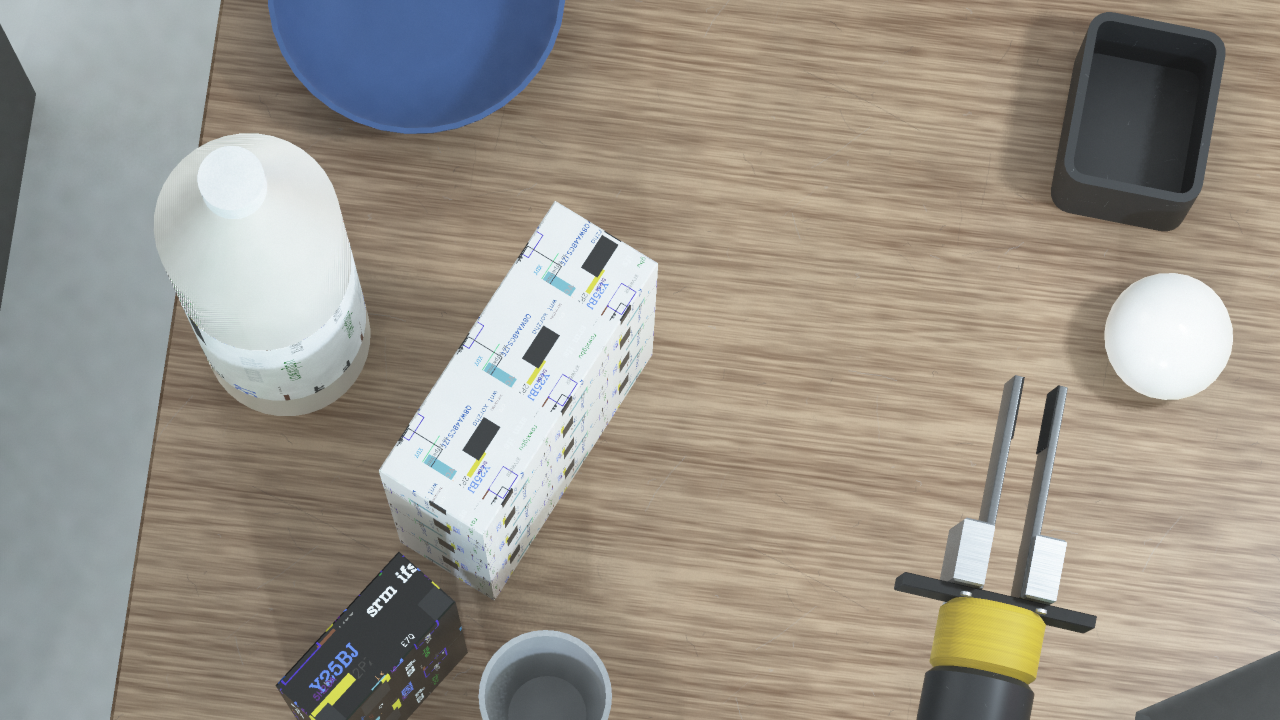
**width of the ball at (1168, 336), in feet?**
0.2 ft

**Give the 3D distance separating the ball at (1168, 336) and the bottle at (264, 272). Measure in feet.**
1.6 ft

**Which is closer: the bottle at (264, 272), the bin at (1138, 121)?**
The bottle

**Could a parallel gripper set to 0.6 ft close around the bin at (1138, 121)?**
Yep

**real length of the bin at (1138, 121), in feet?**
0.4 ft

